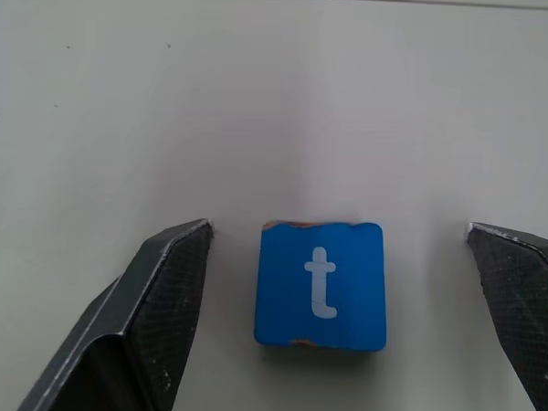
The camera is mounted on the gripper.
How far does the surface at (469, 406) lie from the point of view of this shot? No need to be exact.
0.09 metres

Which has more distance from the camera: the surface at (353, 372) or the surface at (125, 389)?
the surface at (353, 372)

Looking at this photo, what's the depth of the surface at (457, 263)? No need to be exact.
0.10 metres

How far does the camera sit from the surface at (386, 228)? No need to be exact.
0.11 metres

